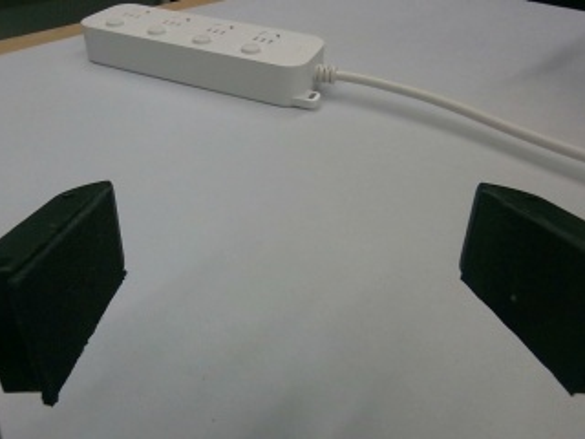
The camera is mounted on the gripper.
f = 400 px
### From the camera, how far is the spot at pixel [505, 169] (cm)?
25.2 cm.

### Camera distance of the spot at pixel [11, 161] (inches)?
9.2 in.

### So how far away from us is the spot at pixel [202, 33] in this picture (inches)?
12.4 in.

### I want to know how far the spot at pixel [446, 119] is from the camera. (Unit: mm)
295 mm.

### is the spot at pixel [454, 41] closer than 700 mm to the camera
Yes.

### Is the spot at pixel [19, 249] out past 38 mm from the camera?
Yes.

